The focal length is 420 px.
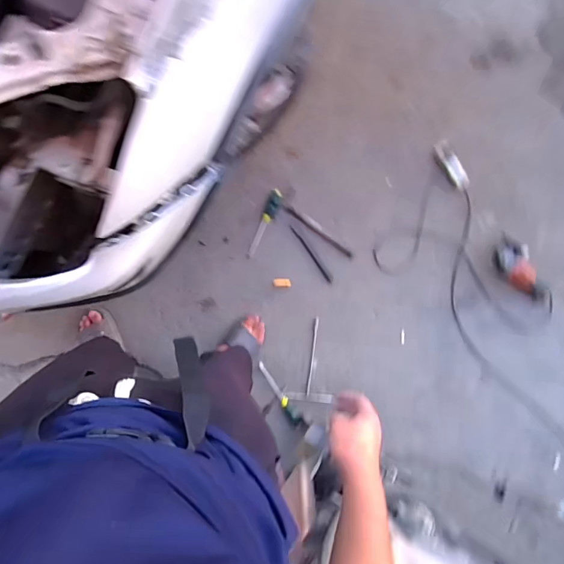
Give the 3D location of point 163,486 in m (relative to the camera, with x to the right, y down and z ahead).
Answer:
(-0.095, 0.164, 0.336)

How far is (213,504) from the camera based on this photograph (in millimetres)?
359

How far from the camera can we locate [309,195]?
4.667 feet

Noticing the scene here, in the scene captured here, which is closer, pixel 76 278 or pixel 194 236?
pixel 76 278

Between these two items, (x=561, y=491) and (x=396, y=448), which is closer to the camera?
(x=396, y=448)

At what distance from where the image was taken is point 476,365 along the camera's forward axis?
153.7 cm

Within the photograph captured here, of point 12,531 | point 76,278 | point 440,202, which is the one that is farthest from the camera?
point 440,202

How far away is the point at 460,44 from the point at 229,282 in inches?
60.80

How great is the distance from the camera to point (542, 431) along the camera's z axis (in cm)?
153.8

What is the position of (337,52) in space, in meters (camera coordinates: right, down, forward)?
(0.183, -0.763, 1.392)

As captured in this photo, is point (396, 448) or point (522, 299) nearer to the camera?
point (396, 448)

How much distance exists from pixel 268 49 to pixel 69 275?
54.0cm

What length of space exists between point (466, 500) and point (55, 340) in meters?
1.51

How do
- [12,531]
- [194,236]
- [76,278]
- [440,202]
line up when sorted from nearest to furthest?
[12,531] < [76,278] < [194,236] < [440,202]

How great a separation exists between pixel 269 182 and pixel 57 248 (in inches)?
26.50

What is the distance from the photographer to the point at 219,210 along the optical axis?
1374 millimetres

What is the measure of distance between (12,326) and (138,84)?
3.524 feet

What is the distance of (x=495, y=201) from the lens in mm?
1540

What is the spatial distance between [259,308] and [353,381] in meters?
0.40

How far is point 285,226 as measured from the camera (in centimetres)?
142.2

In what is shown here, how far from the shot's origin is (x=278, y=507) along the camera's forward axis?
18.46 inches

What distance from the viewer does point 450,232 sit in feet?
4.99

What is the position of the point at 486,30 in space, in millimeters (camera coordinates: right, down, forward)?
(884, -1090, 1812)
